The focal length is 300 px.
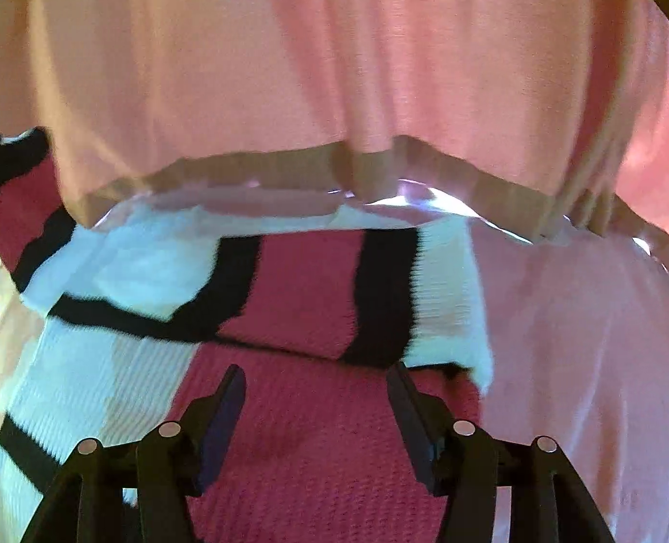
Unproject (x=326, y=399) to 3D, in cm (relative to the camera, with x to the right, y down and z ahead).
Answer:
(-0.5, 8.6, 18.7)

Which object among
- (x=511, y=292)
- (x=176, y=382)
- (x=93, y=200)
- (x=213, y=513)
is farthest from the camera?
(x=93, y=200)

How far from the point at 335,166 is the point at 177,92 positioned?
0.220 metres

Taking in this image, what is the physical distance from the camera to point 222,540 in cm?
12.2

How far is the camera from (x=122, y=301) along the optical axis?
257mm

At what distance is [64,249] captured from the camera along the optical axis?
0.335 meters

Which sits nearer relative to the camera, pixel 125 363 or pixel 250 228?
pixel 125 363

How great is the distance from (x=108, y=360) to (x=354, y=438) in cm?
22.8

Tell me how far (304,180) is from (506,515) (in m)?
0.417

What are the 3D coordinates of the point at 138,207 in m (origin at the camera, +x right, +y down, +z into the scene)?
(-0.285, -0.100, 0.361)

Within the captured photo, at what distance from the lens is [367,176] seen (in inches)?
13.95

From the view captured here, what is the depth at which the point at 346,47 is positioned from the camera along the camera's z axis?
0.230 m

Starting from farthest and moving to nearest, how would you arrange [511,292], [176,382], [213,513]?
[511,292] > [176,382] > [213,513]

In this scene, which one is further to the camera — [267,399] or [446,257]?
[446,257]

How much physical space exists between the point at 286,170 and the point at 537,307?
1.109ft

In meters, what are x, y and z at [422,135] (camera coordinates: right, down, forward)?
(0.106, -0.163, 0.319)

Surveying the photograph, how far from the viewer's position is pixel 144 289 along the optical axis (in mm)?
265

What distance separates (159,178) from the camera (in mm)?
374

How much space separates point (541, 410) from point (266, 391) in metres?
0.219

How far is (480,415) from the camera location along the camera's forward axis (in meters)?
0.174

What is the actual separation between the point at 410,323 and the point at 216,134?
31.9cm

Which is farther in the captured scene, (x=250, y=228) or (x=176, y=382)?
(x=250, y=228)

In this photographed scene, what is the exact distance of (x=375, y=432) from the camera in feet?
0.569
